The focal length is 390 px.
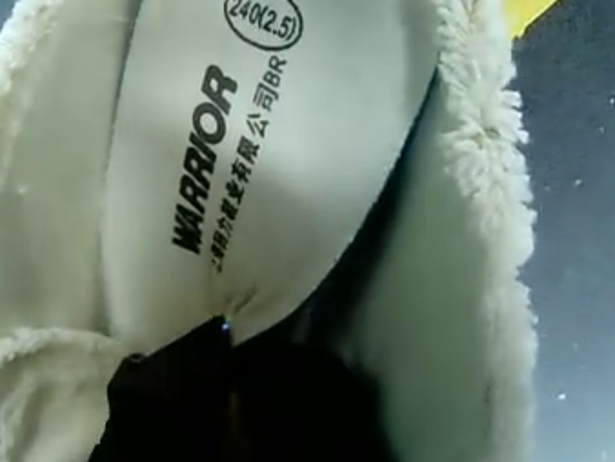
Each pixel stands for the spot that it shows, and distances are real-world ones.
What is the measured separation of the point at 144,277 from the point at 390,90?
7.3 cm

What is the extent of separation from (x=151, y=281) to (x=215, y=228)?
2.4 cm

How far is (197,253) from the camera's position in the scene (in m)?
0.090

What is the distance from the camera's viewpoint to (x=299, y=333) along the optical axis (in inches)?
3.95

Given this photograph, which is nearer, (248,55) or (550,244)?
(248,55)

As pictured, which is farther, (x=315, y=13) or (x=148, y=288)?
(x=148, y=288)

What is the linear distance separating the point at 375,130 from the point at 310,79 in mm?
17

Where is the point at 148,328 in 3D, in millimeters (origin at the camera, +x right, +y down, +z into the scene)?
(-42, 27, 96)

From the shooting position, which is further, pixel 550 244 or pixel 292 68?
pixel 550 244

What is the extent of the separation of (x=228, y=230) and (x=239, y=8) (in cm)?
4.8

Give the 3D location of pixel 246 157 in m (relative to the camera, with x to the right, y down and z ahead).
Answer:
(-0.013, -0.015, 0.079)

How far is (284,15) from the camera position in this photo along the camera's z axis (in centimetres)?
6.6

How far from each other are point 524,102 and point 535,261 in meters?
0.047

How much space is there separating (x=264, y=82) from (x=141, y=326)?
2.79 inches

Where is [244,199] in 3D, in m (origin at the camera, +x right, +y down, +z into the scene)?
(-0.014, -0.007, 0.083)

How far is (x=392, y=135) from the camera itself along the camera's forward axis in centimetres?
7.7

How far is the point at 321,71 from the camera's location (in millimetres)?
72

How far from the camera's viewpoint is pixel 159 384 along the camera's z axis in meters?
0.074

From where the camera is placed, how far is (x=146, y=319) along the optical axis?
95 millimetres

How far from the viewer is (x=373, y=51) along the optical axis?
2.76 inches

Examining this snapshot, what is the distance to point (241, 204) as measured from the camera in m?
0.084
